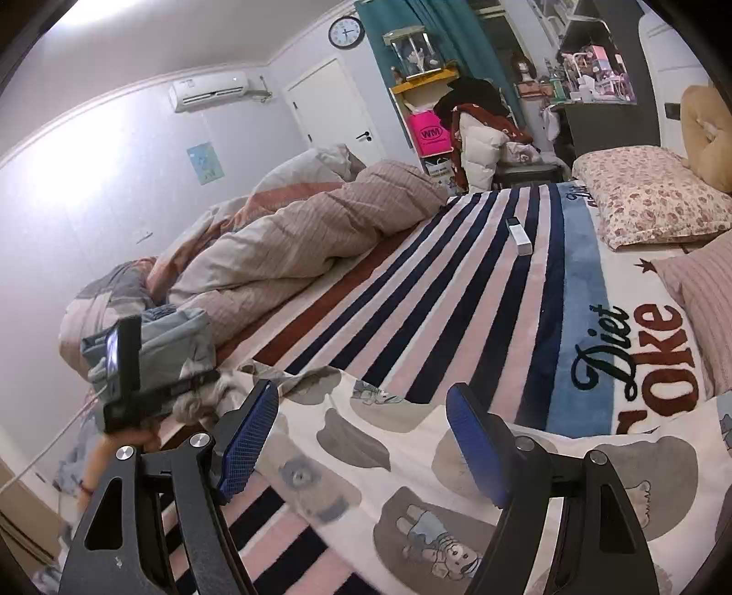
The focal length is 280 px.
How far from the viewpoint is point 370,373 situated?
368 mm

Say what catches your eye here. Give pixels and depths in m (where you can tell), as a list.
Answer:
- pants (366, 440): 0.277 m
- rumpled duvet (298, 247): 0.616 m
- floral pillow (650, 197)

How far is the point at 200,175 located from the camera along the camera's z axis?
6.886ft

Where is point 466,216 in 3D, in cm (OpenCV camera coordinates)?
(30.0, -26.7, 72.1)

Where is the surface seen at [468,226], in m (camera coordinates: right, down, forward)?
(0.275, -0.213, 0.653)

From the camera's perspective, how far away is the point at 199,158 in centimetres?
206.1

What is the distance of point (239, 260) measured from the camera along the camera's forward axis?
0.601 meters

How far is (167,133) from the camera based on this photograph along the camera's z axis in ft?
5.705

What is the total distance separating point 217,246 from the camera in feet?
2.016

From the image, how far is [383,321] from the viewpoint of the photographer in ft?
1.506

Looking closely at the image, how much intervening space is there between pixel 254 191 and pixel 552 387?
2.524ft

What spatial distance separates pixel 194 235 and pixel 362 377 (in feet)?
2.042

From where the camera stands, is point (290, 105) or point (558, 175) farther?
point (290, 105)

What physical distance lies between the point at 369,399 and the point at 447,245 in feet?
1.408

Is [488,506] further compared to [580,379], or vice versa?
[580,379]

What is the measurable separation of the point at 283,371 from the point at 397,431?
233 mm

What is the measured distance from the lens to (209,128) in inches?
81.68

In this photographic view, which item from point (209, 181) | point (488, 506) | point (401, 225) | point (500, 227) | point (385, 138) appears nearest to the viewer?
point (488, 506)
